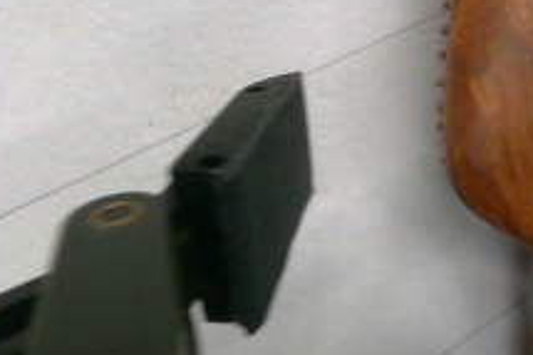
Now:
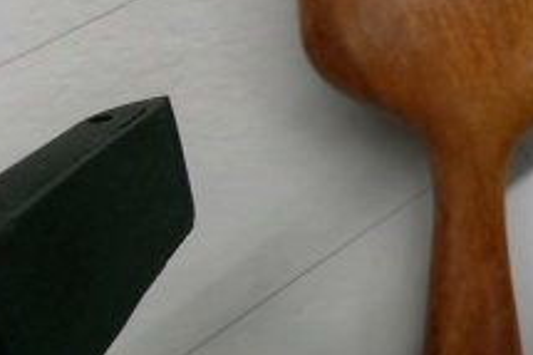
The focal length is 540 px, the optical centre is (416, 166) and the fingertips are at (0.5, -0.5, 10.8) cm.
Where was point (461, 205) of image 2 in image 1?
out of view
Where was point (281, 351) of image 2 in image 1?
out of view
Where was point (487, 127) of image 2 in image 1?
out of view
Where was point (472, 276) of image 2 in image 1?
out of view
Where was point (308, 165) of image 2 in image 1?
[424, 266]
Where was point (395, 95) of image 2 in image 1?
out of view
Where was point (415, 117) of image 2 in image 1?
out of view
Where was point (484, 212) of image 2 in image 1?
out of view
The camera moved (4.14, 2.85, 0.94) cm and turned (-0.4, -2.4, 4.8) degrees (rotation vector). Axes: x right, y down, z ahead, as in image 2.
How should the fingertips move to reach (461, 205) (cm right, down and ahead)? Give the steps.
Match in image 1: out of view, so can't triangulate
Estimated depth ≈ 10.3 cm
Right of the camera = (x − centre x) × depth / focal length = (461 − 416) × 10.3 / 540 = 0.9 cm
Down from the camera = (y − centre y) × depth / focal length = (205 − 166) × 10.3 / 540 = 0.7 cm
Offset = (right, down, depth) − fingertips = (0.9, 0.7, 10.3) − (0.5, -0.5, 10.8) = (0.4, 1.2, -0.5) cm
Between the fingers? maybe
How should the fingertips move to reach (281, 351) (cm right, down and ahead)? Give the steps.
Match in image 1: out of view, so can't triangulate
Estimated depth ≈ 13.8 cm
Right of the camera = (x − centre x) × depth / focal length = (281 − 416) × 13.8 / 540 = -3.5 cm
Down from the camera = (y − centre y) × depth / focal length = (351 − 166) × 13.8 / 540 = 4.7 cm
Offset = (right, down, depth) − fingertips = (-3.5, 4.7, 13.8) − (0.5, -0.5, 10.8) = (-4.0, 5.2, 3.0) cm
Between the fingers? no
